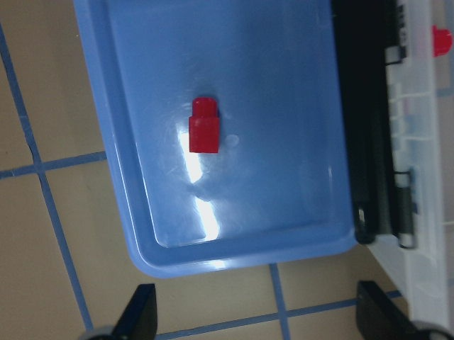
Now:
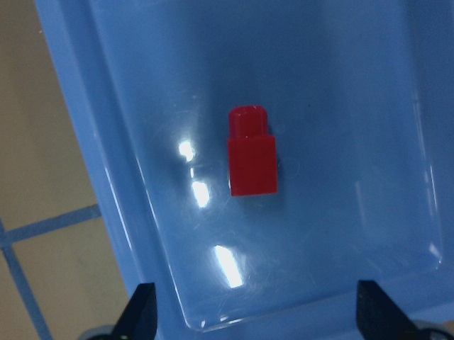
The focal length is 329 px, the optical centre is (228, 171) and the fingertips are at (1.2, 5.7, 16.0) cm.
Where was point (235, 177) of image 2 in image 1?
[192, 140]
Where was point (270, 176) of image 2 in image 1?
[214, 142]
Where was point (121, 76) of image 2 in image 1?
[127, 70]
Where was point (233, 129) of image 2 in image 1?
[194, 110]
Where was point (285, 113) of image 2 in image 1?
[232, 105]
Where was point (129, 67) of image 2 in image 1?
[132, 65]
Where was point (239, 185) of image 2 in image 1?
[194, 146]
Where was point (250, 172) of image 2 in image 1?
[202, 138]
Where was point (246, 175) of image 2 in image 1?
[199, 140]
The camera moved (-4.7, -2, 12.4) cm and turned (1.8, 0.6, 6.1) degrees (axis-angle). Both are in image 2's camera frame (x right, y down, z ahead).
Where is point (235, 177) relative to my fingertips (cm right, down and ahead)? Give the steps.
In image 1: (192, 140)
Lens distortion: small
Corrected for the turn = (192, 140) rotated by (-1.8, -0.6, -6.1) degrees = (186, 155)
Parallax in x = 186 - 235 = -49 px
Pixels from centre = 186 - 228 = -42 px
Depth = (focal length * move right - pixels from centre * move ahead) / parallax = (329 * (-4.7) - (-42) * 12.4) / (-49) = (-1546.3 - (-520.8)) / (-49) = -1025.5 / (-49) = 20.9 cm
Right of the camera = (x - centre x) * depth / focal length = (235 - 228) * 20.9 / 329 = 0.4 cm
Down from the camera = (y - centre y) * depth / focal length = (177 - 171) * 20.9 / 329 = 0.4 cm
Offset = (right, down, depth) - fingertips = (0.4, 0.4, 20.9) - (1.2, 5.7, 16.0) = (-0.8, -5.3, 4.9) cm
Between the fingers? no
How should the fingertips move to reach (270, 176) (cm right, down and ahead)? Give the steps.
In image 1: (214, 142)
Lens distortion: small
Corrected for the turn = (214, 142) rotated by (-1.8, -0.6, -6.1) degrees = (208, 154)
Parallax in x = 208 - 270 = -62 px
Pixels from centre = 208 - 228 = -20 px
Depth = (focal length * move right - pixels from centre * move ahead) / parallax = (329 * (-4.7) - (-20) * 12.4) / (-62) = (-1546.3 - (-248)) / (-62) = -1298.3 / (-62) = 20.9 cm
Right of the camera = (x - centre x) * depth / focal length = (270 - 228) * 20.9 / 329 = 2.7 cm
Down from the camera = (y - centre y) * depth / focal length = (176 - 171) * 20.9 / 329 = 0.3 cm
Offset = (right, down, depth) - fingertips = (2.7, 0.3, 20.9) - (1.2, 5.7, 16.0) = (1.5, -5.4, 4.9) cm
Between the fingers? no
